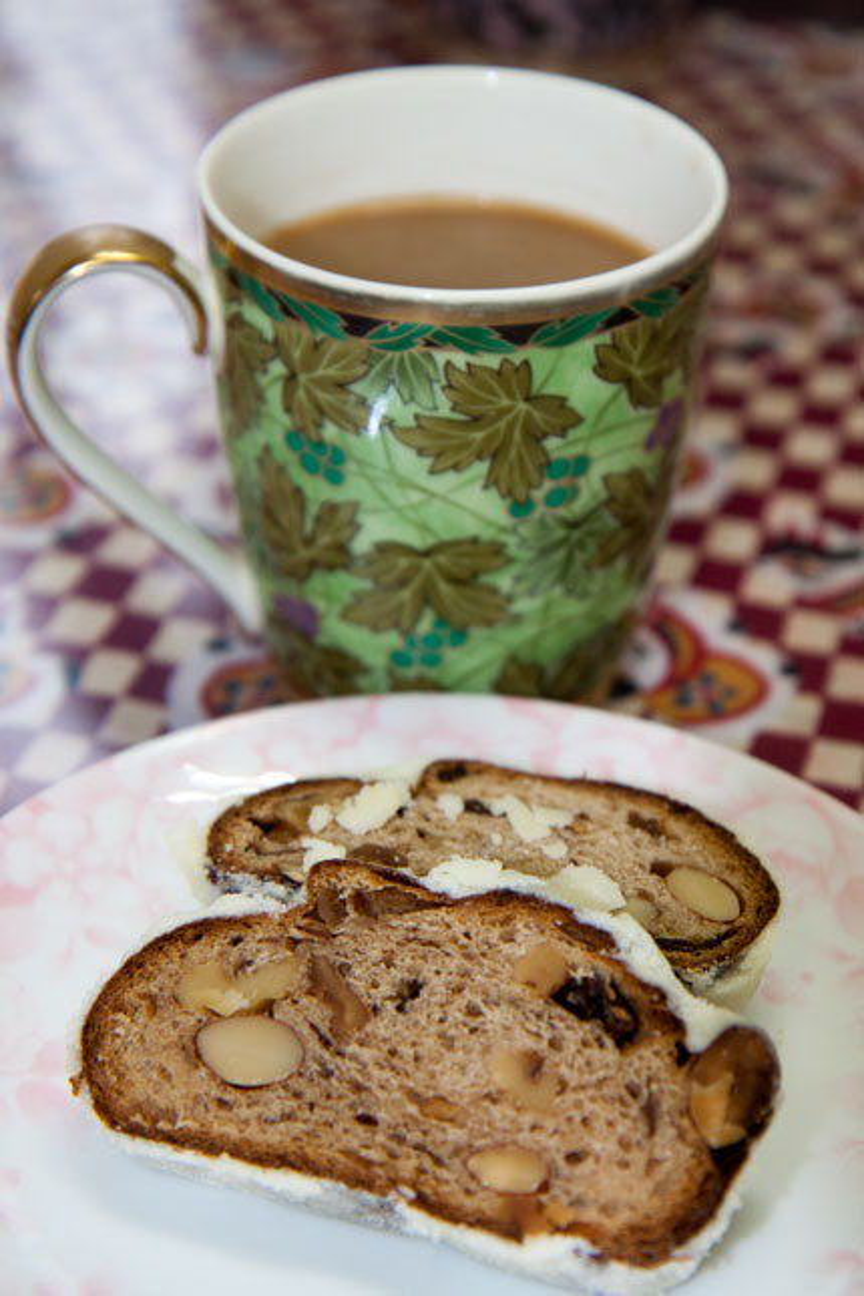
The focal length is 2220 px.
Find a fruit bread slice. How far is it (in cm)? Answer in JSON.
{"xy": [529, 840], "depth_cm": 35.7}
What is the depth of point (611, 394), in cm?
36.1
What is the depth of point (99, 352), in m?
0.534
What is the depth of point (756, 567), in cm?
46.6
